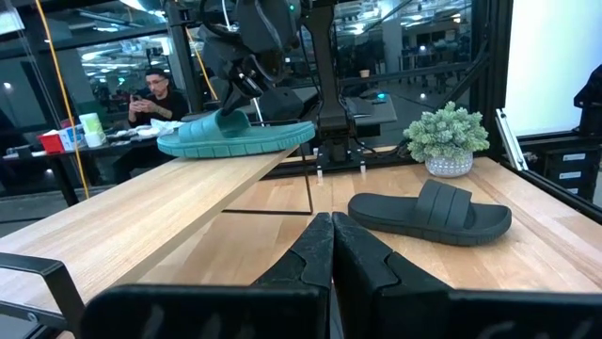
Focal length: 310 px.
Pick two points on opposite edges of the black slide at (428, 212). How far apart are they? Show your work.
Physical span ~ 9.0 cm
Endpoints: (424, 238), (435, 181)
Apparent span = sqrt((435 - 424)**2 + (238 - 181)**2) = 58 px
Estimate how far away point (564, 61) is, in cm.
67.1
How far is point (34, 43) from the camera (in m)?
3.301
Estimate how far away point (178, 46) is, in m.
1.150
